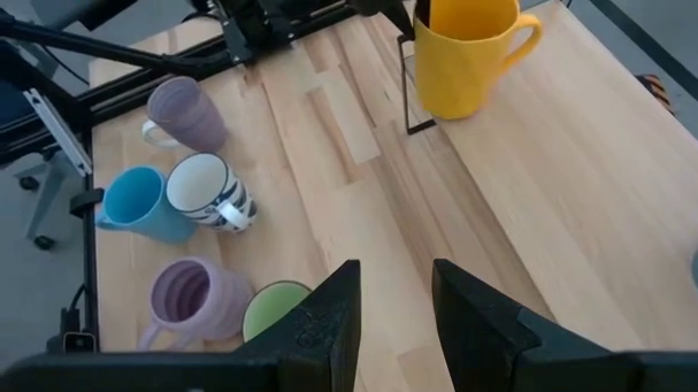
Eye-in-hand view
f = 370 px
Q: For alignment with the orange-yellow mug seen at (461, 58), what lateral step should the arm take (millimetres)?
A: right by 69 mm
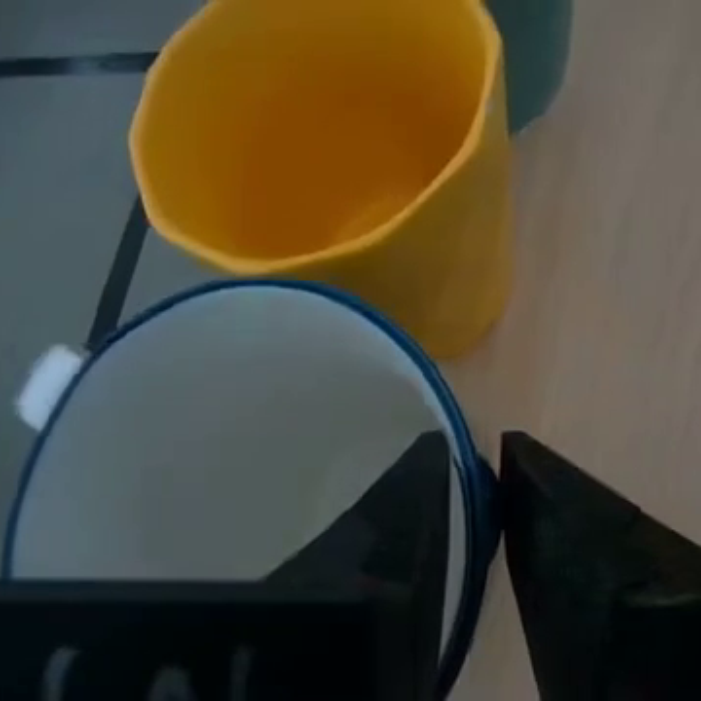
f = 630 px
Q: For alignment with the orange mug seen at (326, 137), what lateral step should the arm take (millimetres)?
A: left by 41 mm
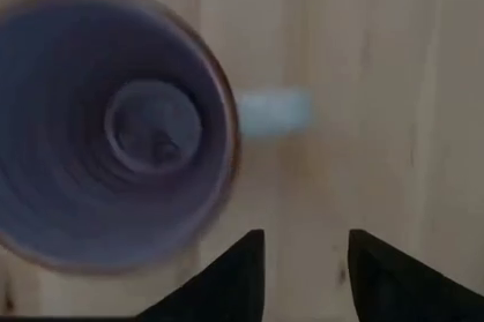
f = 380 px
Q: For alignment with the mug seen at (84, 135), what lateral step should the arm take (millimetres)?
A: left by 101 mm
